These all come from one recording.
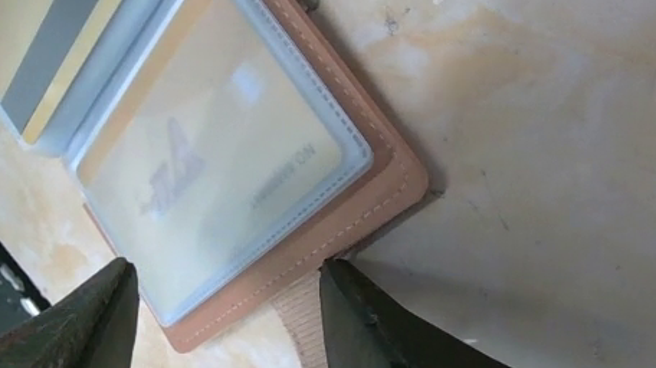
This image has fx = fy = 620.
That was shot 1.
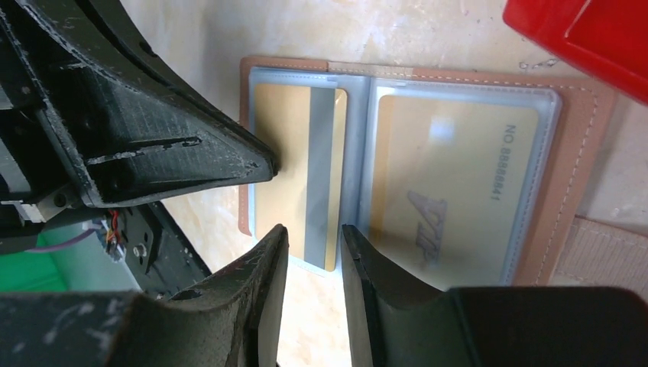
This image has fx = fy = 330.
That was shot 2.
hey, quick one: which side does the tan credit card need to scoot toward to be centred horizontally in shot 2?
Left

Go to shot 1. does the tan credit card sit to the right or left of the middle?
Left

